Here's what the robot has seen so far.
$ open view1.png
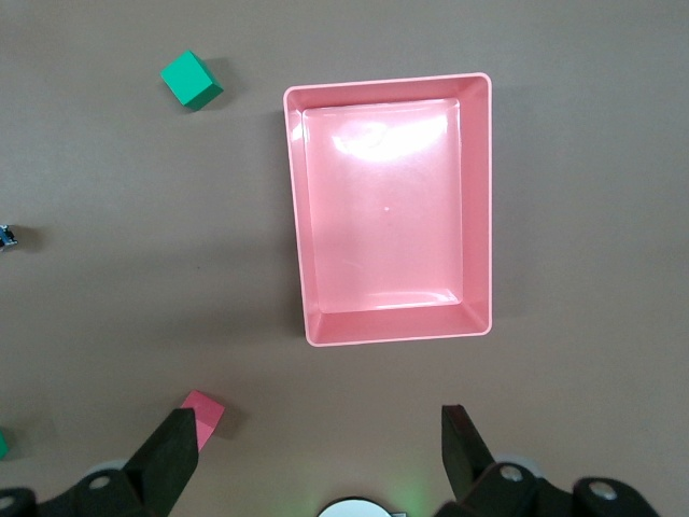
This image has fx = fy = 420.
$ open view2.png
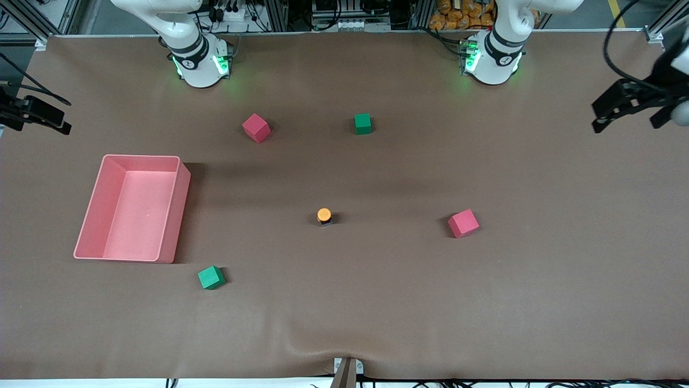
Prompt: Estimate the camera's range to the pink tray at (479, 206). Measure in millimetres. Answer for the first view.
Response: 535mm

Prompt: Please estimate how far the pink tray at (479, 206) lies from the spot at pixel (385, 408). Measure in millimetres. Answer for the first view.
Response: 356mm

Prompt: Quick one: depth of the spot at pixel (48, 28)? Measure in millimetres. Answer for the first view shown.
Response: 553mm

